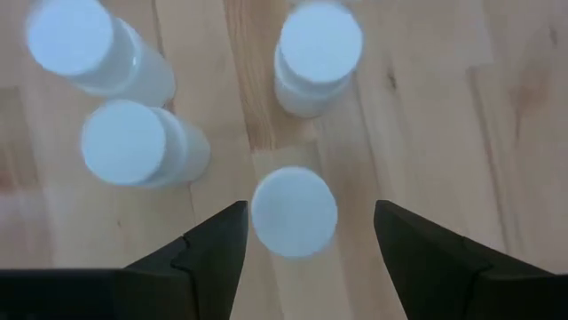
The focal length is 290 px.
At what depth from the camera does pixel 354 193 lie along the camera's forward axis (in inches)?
7.50

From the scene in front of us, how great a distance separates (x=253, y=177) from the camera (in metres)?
0.189

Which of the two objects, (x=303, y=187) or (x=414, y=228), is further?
(x=303, y=187)

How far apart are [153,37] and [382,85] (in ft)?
0.509

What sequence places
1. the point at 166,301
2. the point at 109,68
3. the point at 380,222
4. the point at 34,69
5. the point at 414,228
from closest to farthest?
1. the point at 166,301
2. the point at 414,228
3. the point at 380,222
4. the point at 109,68
5. the point at 34,69

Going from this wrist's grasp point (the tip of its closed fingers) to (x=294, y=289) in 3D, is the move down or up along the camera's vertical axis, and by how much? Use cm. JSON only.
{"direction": "down", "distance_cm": 6.3}

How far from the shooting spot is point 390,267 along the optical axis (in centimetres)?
9.4

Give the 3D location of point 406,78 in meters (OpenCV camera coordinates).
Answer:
(0.082, -0.057, 0.193)

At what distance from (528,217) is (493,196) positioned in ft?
0.092

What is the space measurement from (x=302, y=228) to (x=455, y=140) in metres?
0.138

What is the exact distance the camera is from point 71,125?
0.612ft

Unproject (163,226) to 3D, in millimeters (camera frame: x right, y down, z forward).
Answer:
(-78, 41, 186)

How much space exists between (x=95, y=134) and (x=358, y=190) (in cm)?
14.9

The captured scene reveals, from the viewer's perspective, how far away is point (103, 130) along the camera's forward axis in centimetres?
11.7

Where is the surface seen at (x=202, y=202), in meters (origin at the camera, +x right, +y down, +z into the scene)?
(-0.052, 0.025, 0.188)

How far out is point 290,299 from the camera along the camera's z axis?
0.615 ft

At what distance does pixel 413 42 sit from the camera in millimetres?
194

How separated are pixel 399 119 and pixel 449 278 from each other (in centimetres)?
14.5

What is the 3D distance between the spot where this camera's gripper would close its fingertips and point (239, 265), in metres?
0.033

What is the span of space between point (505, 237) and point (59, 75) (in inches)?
10.53

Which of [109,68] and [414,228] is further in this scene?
[109,68]

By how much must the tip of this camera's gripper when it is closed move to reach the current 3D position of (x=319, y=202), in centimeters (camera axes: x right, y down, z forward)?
(0.4, -0.3, 1.0)

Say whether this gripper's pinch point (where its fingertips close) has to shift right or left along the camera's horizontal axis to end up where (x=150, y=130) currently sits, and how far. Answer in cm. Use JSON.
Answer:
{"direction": "left", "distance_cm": 6.5}

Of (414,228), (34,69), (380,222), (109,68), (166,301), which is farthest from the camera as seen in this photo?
(34,69)

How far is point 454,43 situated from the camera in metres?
0.195

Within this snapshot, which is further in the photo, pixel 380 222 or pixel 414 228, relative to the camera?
pixel 380 222

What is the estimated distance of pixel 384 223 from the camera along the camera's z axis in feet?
0.317
